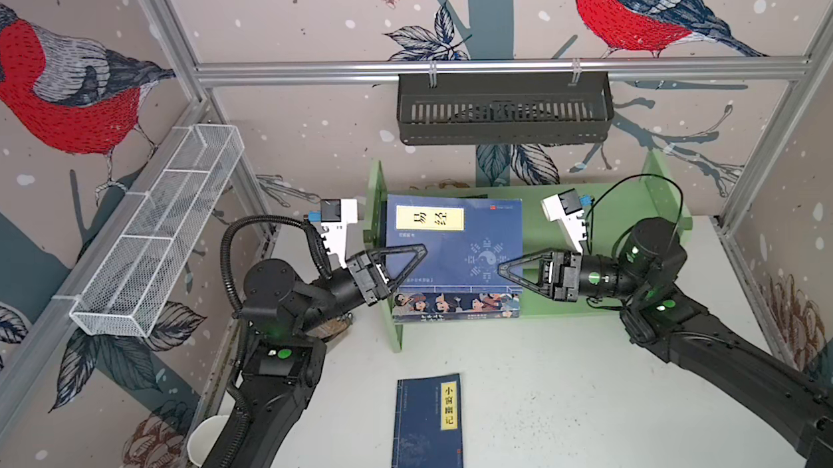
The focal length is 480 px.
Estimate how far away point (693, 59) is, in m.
0.951
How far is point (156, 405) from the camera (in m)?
0.857
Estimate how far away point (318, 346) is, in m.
0.590
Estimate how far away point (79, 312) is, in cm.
64.1
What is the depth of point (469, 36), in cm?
92.4
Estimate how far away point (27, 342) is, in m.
0.595
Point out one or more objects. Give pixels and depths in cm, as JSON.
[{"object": "black hanging wire basket", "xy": [435, 108], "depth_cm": 95.3}]
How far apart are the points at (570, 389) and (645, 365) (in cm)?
16.8
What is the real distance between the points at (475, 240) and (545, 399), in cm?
42.1
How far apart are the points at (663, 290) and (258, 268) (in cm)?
49.0
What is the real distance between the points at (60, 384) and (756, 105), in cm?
132.3
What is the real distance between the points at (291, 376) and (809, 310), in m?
0.973
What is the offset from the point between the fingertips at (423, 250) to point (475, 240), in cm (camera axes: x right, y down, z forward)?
7.0, -1.4, 0.2
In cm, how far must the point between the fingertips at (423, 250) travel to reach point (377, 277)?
7.7
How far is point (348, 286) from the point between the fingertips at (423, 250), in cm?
11.3
